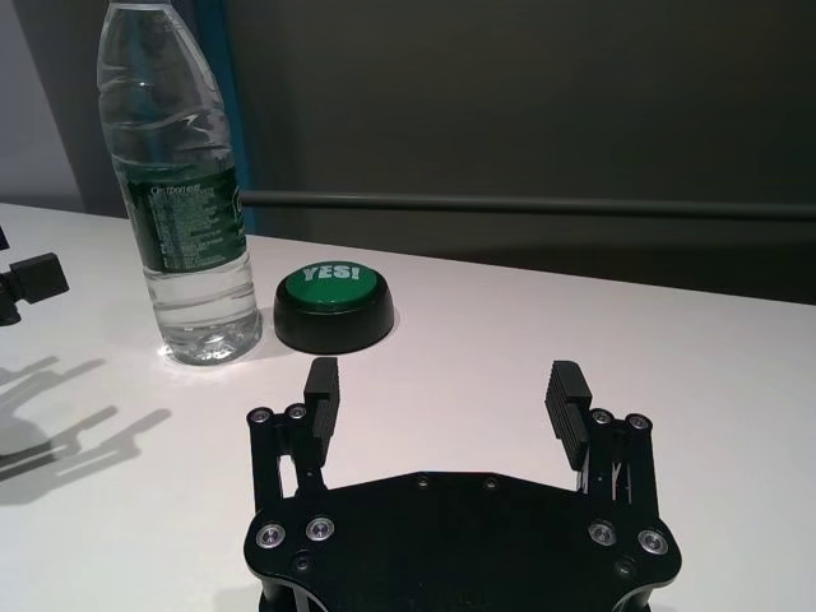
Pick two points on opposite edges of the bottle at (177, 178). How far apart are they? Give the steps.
Actual size ≈ 5.9 cm
Edges: (122, 191), (234, 165)
Apparent size = √((234 − 122)² + (191 − 165)²) = 115 px
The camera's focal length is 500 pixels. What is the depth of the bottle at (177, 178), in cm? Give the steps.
Distance from the camera = focal length × actual size ÷ apparent size = 500 × 5.9 ÷ 115 = 25.7 cm
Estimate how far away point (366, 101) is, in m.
0.857
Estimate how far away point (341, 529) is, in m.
0.103
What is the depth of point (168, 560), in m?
0.211
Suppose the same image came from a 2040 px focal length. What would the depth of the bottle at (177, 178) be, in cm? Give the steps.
Distance from the camera = focal length × actual size ÷ apparent size = 2040 × 5.9 ÷ 115 = 104.7 cm
